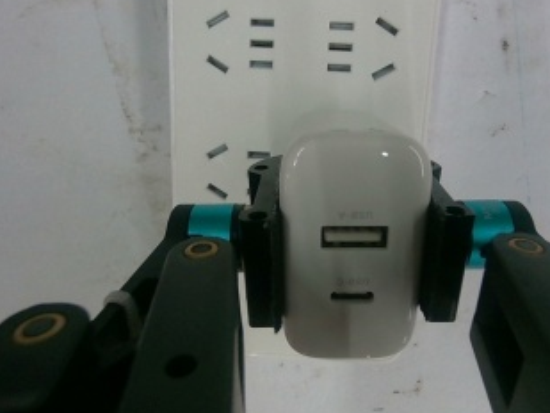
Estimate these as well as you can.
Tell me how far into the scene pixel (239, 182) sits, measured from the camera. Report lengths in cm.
It's 13.3 centimetres away.

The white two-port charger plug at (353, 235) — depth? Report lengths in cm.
Around 9.0 centimetres.

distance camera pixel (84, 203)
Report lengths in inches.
6.8 inches from the camera.

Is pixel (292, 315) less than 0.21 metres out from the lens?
yes

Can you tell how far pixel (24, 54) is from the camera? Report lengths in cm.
Looks like 16.3 centimetres.

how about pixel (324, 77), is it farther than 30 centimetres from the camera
no

